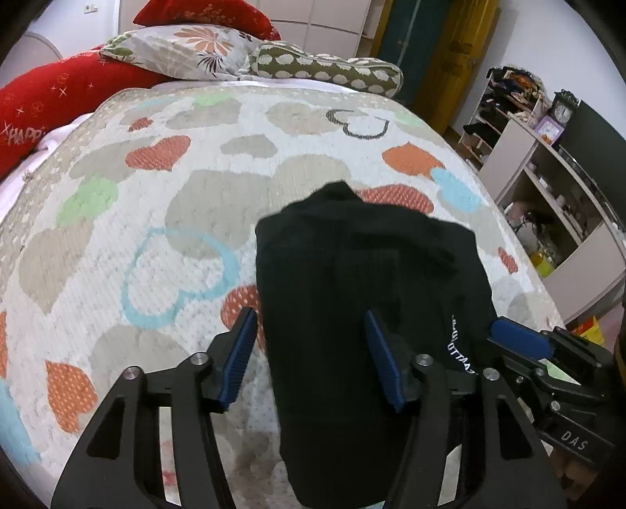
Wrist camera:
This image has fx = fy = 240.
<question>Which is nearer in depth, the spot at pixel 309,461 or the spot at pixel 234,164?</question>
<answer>The nearer one is the spot at pixel 309,461.</answer>
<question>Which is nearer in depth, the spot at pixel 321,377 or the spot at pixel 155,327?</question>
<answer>The nearer one is the spot at pixel 321,377.</answer>
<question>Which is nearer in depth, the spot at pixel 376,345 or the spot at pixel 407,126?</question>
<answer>The nearer one is the spot at pixel 376,345.</answer>
